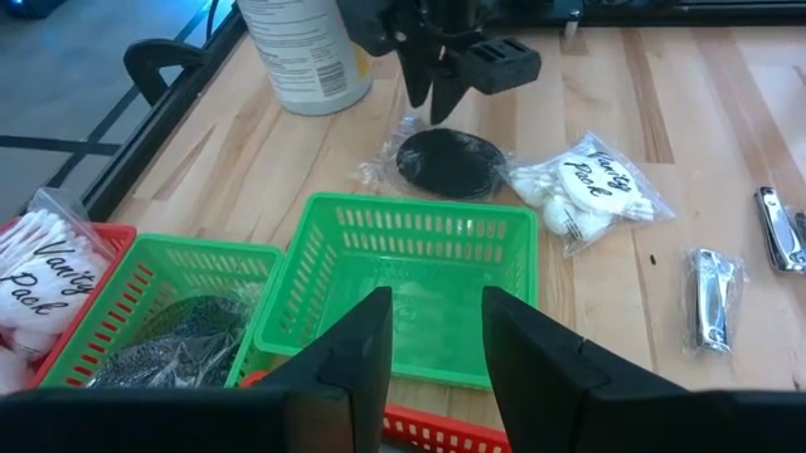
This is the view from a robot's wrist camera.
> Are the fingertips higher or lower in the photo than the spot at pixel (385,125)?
Lower.
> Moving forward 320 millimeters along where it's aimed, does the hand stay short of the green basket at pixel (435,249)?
No.
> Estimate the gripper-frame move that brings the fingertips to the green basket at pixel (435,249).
Right by 11 millimeters, then down by 60 millimeters, then forward by 179 millimeters.
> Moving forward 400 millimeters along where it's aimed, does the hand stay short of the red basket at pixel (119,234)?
No.
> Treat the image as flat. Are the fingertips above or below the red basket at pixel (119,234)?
Below.
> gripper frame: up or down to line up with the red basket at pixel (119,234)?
Down.
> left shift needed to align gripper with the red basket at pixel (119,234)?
Yes.
